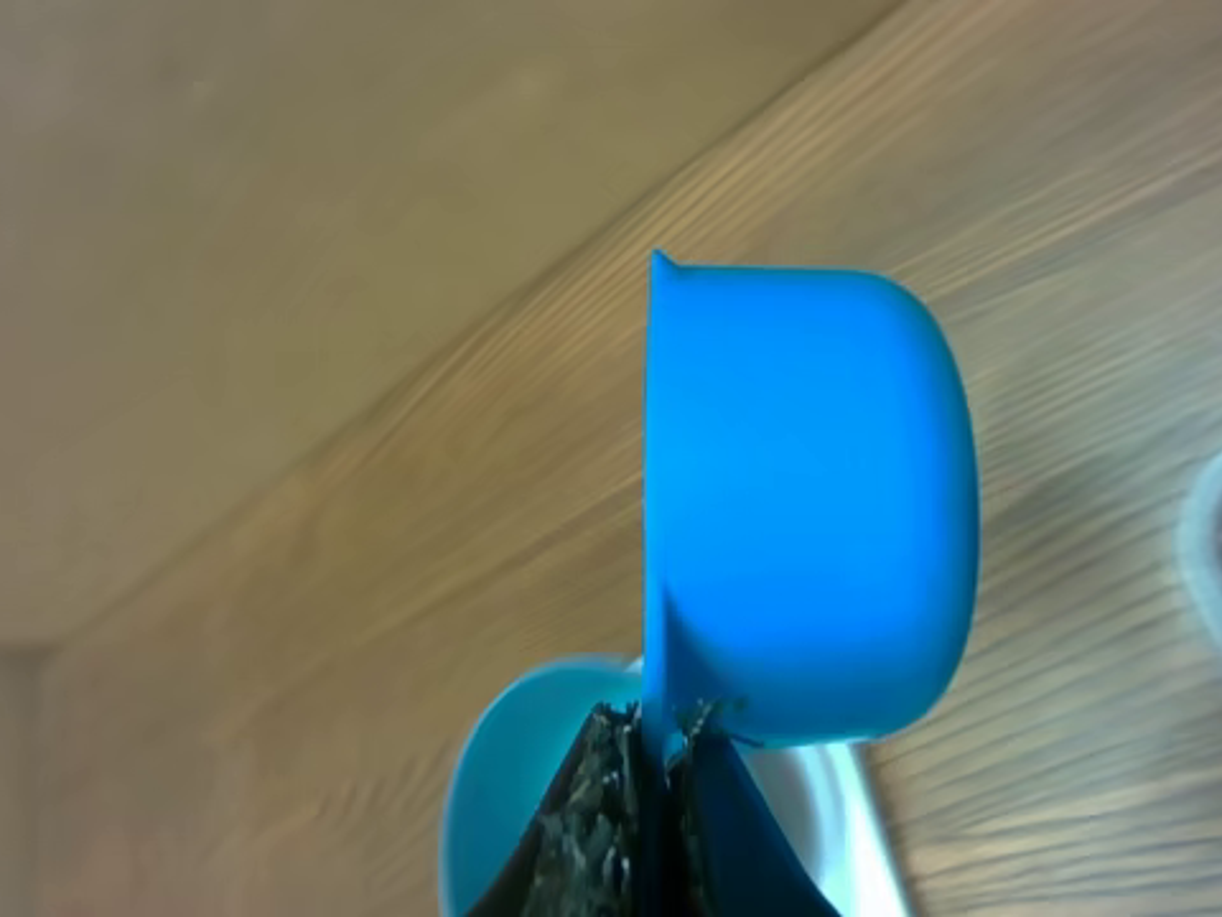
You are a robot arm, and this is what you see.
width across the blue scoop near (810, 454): 39 millimetres
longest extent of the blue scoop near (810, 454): 59 millimetres
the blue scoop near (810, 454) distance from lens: 92 millimetres
